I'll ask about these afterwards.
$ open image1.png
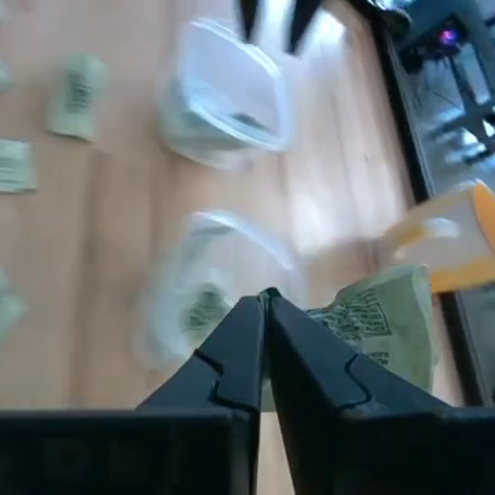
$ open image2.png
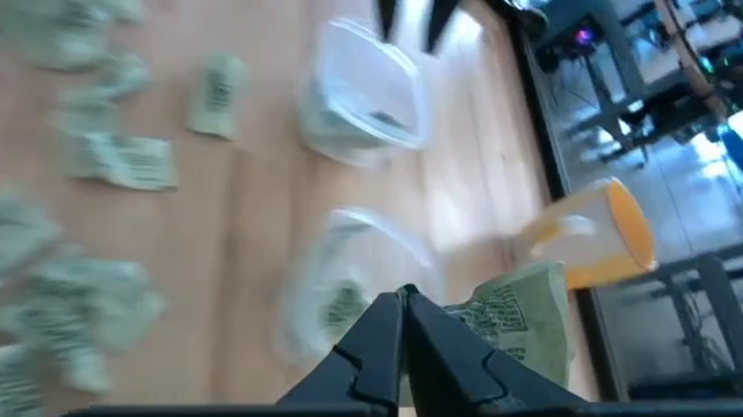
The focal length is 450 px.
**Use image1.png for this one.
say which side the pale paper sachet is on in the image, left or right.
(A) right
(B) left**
B

